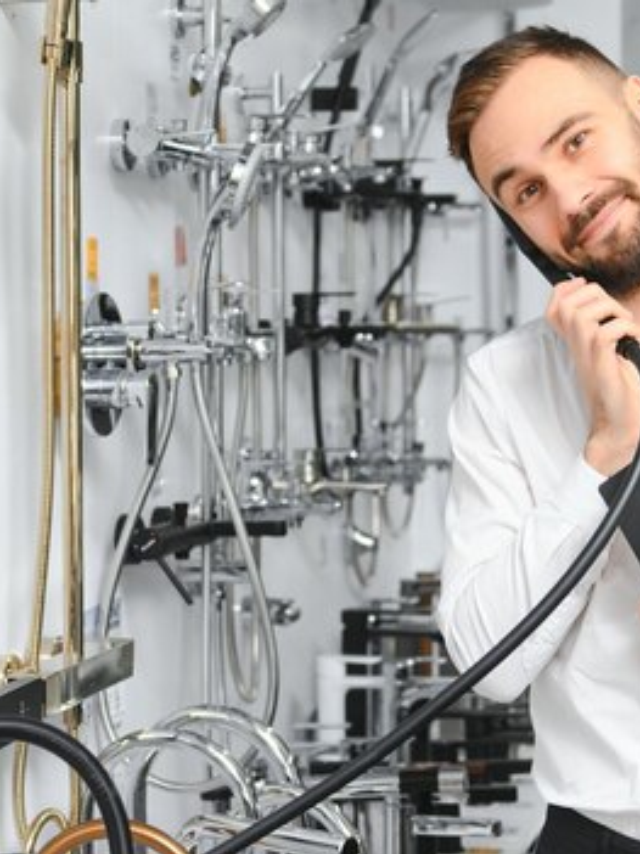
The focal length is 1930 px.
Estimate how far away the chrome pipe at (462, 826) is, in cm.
247.9
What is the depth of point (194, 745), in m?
1.952
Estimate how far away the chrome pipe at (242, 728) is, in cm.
197.9
